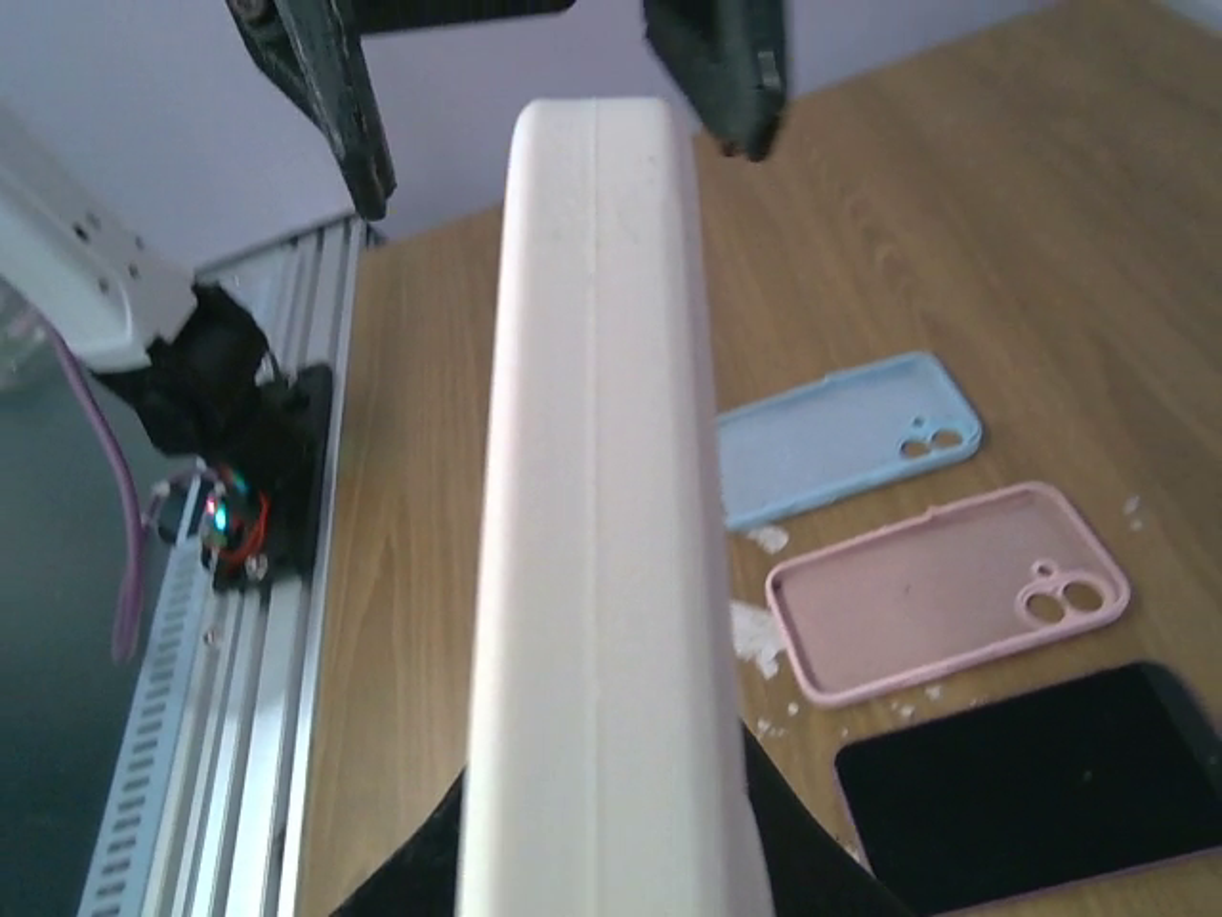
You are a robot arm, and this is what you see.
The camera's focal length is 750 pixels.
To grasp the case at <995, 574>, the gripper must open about seventy-eight millimetres.
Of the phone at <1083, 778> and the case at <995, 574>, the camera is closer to the phone.
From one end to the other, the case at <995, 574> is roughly one hundred fifty-two millimetres.
